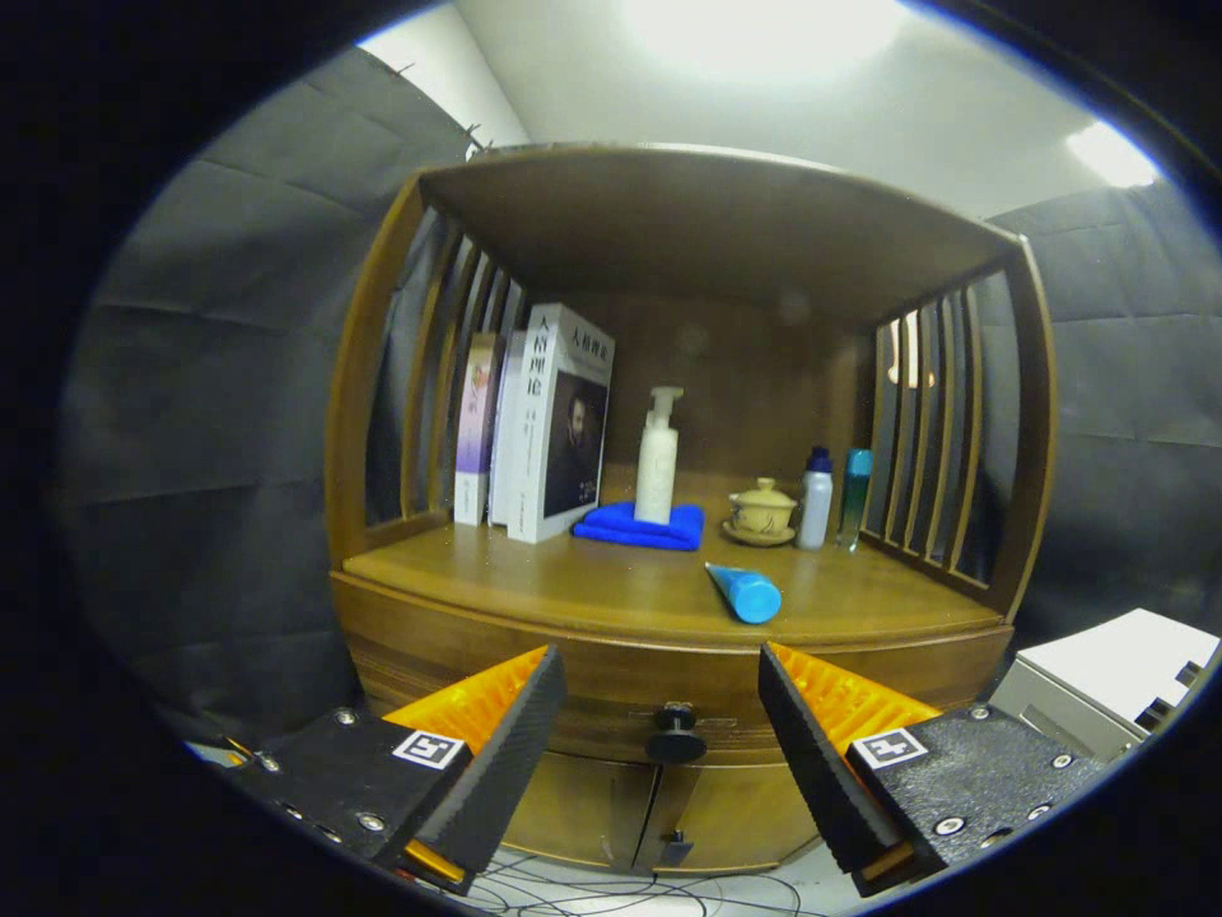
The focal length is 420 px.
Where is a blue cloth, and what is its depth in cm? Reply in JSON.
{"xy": [606, 526], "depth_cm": 43.5}
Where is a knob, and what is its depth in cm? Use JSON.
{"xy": [675, 746], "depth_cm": 18.8}
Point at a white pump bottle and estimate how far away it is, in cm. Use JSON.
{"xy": [657, 454], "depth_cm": 47.8}
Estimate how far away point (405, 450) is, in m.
0.329
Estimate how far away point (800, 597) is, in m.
0.306
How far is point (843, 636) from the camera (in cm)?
23.4
